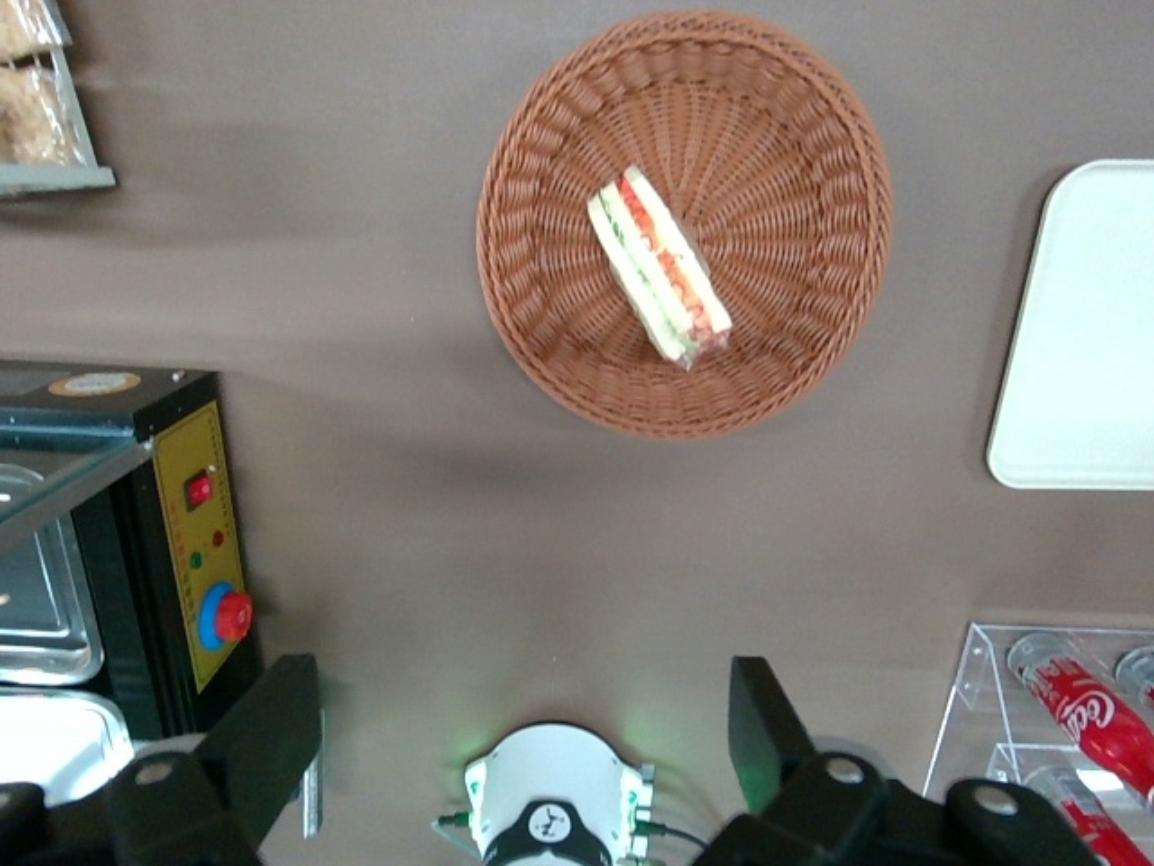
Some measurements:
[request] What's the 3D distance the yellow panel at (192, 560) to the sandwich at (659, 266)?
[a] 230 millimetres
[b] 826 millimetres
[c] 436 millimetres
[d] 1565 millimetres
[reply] c
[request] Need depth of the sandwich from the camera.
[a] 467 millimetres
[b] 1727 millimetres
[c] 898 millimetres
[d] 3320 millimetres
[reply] a
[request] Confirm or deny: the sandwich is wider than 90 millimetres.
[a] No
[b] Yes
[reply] a
